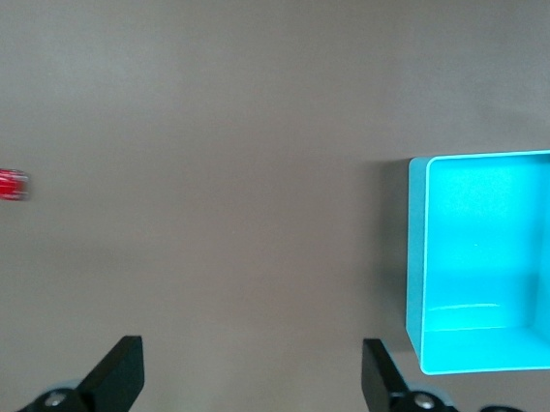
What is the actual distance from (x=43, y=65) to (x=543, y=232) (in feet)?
2.694

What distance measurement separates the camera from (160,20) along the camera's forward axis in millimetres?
541

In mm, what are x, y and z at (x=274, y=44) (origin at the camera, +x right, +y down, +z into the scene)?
(-1, -234, 545)

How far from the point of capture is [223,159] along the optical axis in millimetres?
583

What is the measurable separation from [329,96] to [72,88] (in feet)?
1.267

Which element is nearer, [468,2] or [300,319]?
[468,2]

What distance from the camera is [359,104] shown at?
56.0 cm

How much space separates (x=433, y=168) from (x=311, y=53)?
0.837 feet

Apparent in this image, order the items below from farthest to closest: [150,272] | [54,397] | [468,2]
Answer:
[150,272] → [468,2] → [54,397]

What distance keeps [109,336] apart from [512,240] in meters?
0.701

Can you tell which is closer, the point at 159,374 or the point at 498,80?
the point at 498,80

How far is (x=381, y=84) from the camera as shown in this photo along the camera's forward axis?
1.815 feet

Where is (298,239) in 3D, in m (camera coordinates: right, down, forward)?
(0.039, 0.054, 0.608)

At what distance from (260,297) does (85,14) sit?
0.506 meters

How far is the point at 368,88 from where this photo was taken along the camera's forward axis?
55.5 cm

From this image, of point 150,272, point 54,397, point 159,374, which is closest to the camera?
point 54,397

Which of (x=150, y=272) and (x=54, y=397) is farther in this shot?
(x=150, y=272)

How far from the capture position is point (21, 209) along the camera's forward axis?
608mm

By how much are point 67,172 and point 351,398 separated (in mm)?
624

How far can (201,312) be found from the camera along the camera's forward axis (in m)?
0.641

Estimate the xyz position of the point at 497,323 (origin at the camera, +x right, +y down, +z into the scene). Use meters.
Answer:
(0.383, 0.203, 0.632)

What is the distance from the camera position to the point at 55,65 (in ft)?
1.832

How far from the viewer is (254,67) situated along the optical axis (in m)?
0.552
